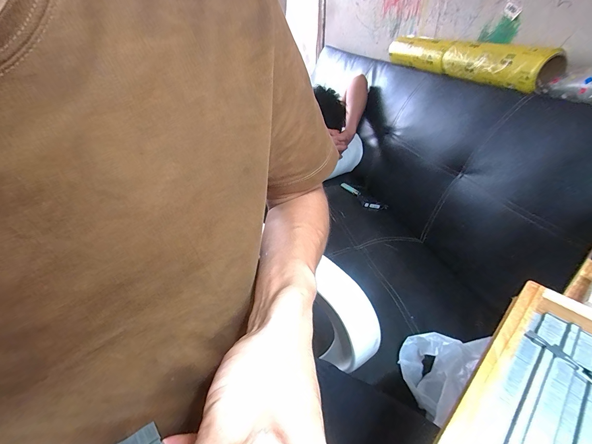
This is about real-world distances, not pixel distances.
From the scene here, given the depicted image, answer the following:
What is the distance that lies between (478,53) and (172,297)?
3.261ft

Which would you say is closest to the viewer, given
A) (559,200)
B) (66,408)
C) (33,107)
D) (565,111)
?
(33,107)

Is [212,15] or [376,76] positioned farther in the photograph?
[376,76]

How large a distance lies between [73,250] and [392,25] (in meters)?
1.603

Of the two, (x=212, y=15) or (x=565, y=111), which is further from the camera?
(x=565, y=111)

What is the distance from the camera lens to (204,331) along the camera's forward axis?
0.867 feet

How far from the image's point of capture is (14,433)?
0.200 metres

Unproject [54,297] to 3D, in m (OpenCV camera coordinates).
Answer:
(-0.145, 0.046, 0.176)

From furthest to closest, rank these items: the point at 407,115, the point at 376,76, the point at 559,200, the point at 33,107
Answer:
the point at 376,76 > the point at 407,115 > the point at 559,200 > the point at 33,107

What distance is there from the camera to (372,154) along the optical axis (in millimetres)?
1208

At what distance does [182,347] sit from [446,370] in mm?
444

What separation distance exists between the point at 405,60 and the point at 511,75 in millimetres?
525

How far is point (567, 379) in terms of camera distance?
18.1 cm

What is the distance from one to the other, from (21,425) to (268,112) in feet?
0.924

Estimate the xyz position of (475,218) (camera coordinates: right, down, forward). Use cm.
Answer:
(46.7, -0.9, 74.7)

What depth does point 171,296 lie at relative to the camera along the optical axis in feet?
0.783

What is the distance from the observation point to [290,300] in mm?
207

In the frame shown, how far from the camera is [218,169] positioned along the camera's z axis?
218 millimetres

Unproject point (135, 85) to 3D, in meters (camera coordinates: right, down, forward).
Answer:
(-0.086, -0.073, 0.158)

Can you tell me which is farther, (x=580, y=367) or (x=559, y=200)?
(x=559, y=200)

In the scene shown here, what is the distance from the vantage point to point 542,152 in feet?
2.072

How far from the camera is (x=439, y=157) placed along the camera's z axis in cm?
86.1

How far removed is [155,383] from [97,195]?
0.175m
